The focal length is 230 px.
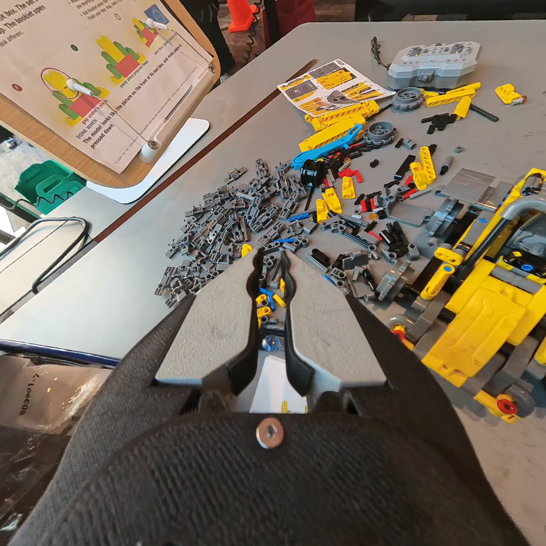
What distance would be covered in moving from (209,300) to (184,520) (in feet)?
0.206

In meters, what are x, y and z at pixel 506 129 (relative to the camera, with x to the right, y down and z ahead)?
(0.270, -0.166, 0.265)

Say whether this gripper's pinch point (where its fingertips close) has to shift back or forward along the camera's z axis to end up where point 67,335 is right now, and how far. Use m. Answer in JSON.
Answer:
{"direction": "forward", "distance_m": 0.123}

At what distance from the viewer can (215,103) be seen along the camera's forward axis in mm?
476

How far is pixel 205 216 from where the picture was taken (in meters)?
0.315

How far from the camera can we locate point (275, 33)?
1.906 metres

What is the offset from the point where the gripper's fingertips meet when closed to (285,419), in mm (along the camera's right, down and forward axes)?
(3, 48, -100)

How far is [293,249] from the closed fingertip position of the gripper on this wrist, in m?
0.100

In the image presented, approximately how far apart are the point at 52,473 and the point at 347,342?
0.667 feet

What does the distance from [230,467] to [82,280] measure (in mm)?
373

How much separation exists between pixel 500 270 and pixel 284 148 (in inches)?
12.02

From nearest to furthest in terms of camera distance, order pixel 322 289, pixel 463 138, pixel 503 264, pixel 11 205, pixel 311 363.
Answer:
pixel 311 363 < pixel 322 289 < pixel 503 264 < pixel 463 138 < pixel 11 205

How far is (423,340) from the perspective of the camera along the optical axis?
0.519ft

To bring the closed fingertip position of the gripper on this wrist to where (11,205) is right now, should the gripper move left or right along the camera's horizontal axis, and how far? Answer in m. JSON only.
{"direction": "left", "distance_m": 1.535}

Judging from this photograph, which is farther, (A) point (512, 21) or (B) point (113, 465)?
(A) point (512, 21)

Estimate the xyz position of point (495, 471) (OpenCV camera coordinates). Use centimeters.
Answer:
(13.8, 12.3, 14.2)

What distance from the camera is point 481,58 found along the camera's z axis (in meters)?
0.337

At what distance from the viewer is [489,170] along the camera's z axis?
24.4cm

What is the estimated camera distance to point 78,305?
295 millimetres

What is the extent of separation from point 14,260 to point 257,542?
54.5cm

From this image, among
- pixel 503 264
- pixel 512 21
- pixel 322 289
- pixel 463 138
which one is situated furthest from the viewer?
pixel 512 21

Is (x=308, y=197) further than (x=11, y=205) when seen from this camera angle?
No

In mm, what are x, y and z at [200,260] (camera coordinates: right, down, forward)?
(-85, -15, 269)

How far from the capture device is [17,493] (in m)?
0.140

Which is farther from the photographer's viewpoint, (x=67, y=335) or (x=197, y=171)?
(x=197, y=171)

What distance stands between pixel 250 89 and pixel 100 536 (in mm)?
598

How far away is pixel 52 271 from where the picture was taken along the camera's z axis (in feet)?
1.116
